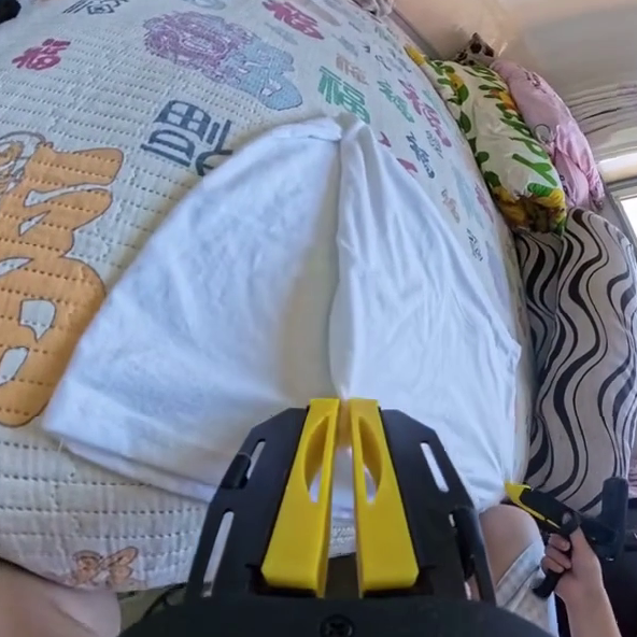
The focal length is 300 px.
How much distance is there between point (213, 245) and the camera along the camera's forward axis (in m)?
0.18

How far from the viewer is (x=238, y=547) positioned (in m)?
0.06

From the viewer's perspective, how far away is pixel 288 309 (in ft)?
0.69

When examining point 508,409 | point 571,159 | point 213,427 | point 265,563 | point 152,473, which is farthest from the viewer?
point 571,159

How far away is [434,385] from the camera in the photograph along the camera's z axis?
0.991 ft

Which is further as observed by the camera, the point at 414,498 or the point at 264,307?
the point at 264,307

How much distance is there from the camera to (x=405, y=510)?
0.06 m

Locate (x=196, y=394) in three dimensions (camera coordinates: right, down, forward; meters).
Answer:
(-0.065, 0.037, 0.149)

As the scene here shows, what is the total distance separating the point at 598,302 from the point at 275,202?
0.90 meters

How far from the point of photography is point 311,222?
0.25 meters

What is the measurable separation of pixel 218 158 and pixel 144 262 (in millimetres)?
104

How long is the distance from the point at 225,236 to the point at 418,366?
213mm

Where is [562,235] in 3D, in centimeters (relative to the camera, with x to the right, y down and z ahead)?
(83.5, -34.8, 85.0)

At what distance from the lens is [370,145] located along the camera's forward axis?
0.32 metres

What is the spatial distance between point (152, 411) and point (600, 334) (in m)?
0.95

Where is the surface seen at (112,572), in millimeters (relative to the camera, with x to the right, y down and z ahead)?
(-111, 118, 95)

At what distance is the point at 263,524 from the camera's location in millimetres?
62

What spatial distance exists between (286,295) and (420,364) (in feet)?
0.53

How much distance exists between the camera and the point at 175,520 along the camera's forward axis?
12.0cm

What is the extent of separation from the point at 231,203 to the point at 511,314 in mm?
727

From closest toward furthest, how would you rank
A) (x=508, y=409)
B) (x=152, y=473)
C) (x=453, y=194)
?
(x=152, y=473), (x=508, y=409), (x=453, y=194)

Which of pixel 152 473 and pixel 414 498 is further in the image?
pixel 152 473

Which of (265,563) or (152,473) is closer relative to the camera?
(265,563)
